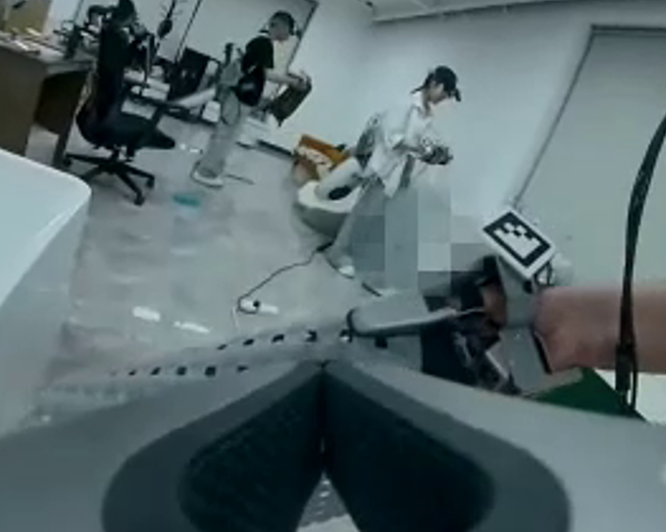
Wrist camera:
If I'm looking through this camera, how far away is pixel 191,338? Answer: 1491 millimetres
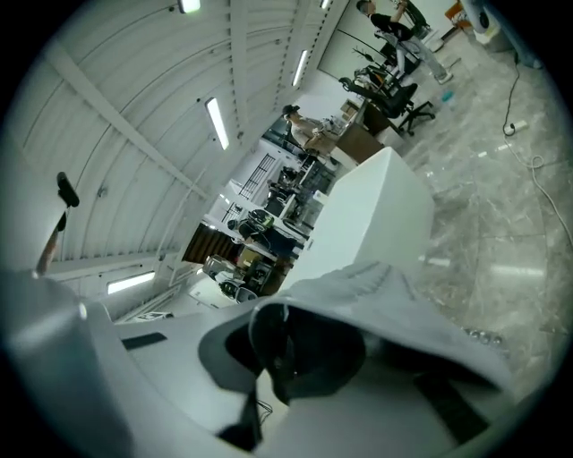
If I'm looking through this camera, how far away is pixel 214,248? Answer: 3840 millimetres
